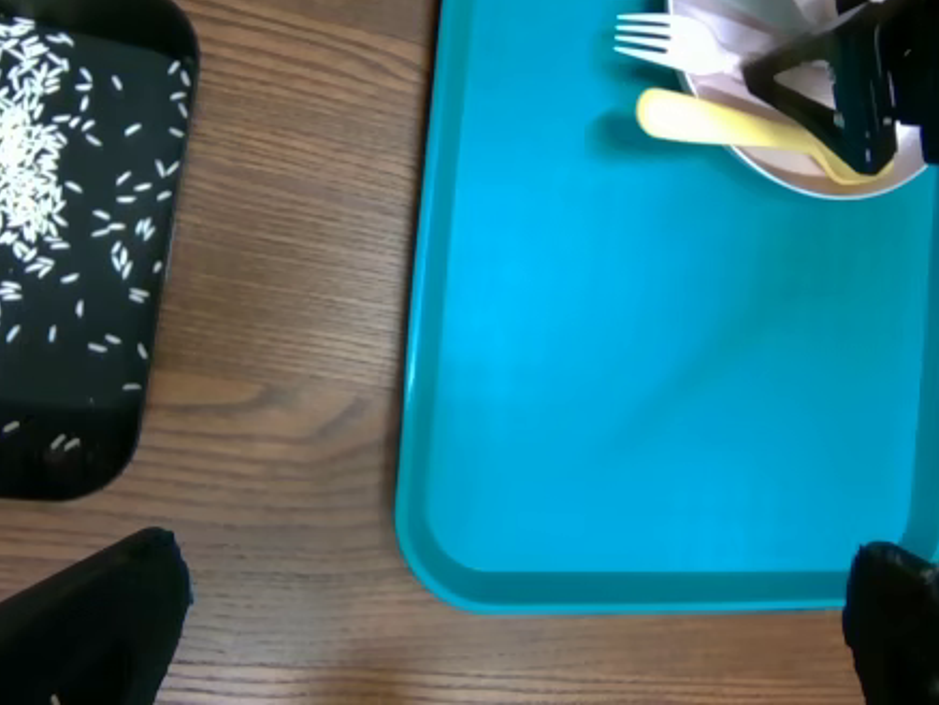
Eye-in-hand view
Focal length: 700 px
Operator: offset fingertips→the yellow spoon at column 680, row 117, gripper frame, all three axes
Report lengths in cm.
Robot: right 7.3; up 1.6; forward 25.3
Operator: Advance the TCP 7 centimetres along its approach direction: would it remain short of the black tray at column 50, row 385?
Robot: Yes.
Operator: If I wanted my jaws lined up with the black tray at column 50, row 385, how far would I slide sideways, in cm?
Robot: left 18.4
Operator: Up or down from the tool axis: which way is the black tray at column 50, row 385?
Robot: down
